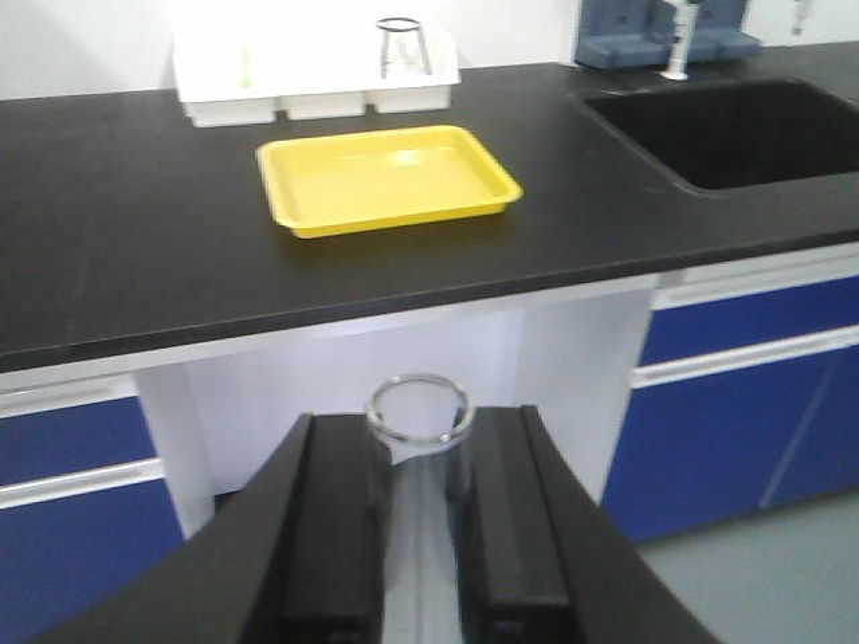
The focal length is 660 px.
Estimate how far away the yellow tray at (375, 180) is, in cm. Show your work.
True span ≈ 32.9 cm
Edges: (266, 192), (502, 168)
Span in the image = √((502 - 266)² + (192 - 168)²) = 237 px
Distance = focal length × true span / span in the image = 660 × 32.9 / 237 = 91.6 cm
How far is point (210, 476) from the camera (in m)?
1.28
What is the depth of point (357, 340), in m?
1.26
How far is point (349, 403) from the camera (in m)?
1.35
